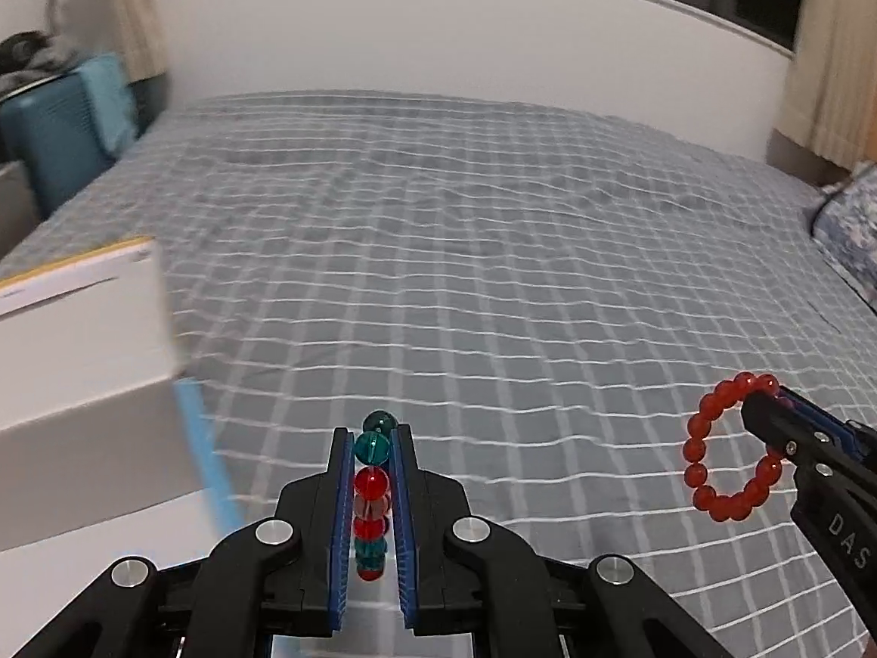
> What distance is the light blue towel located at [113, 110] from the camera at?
That's 35.1 in.
